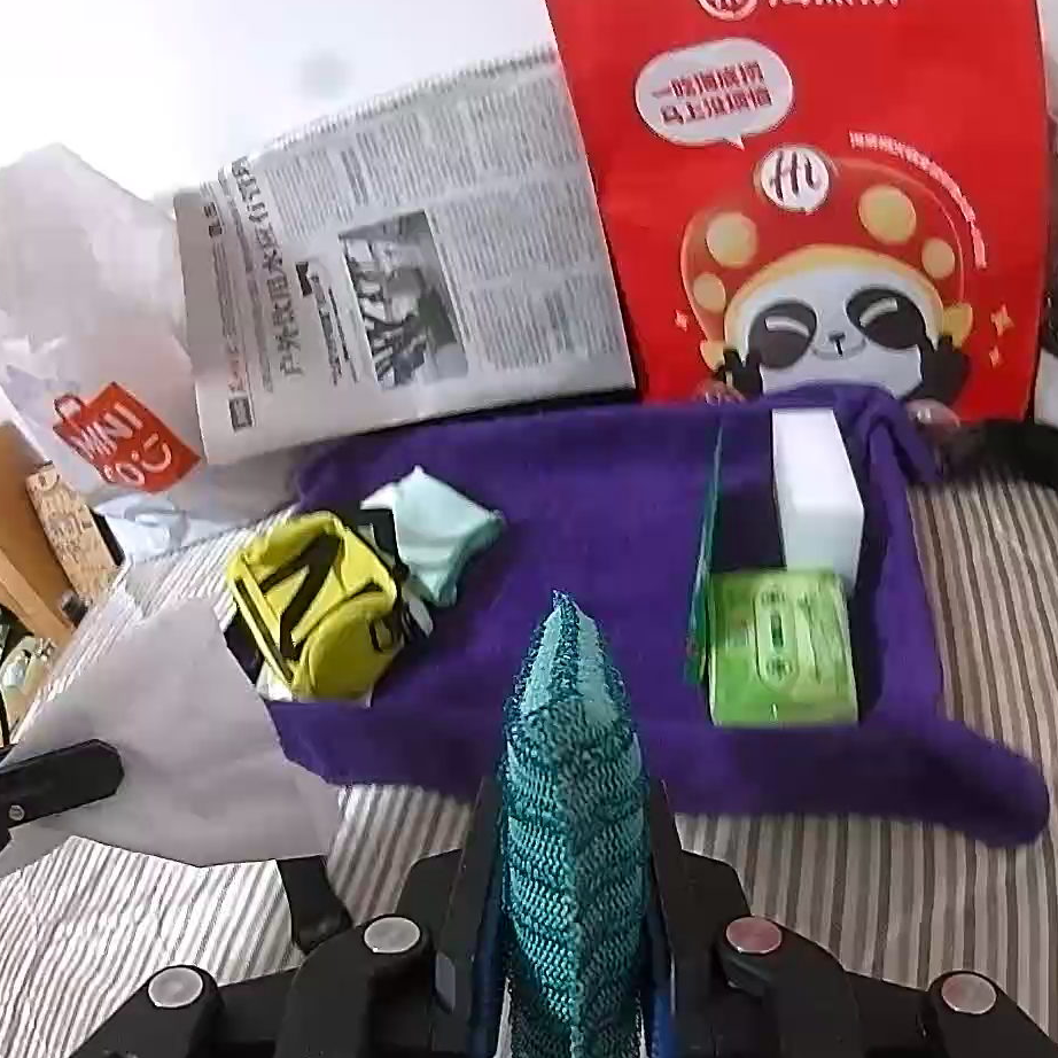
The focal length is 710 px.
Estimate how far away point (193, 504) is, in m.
0.45
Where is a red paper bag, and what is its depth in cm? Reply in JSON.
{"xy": [816, 137], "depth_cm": 25.8}
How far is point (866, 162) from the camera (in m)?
0.26
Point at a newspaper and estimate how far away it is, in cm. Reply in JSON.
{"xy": [407, 256], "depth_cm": 35.4}
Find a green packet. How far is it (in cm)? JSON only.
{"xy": [777, 623], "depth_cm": 25.9}
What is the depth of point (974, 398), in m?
0.32
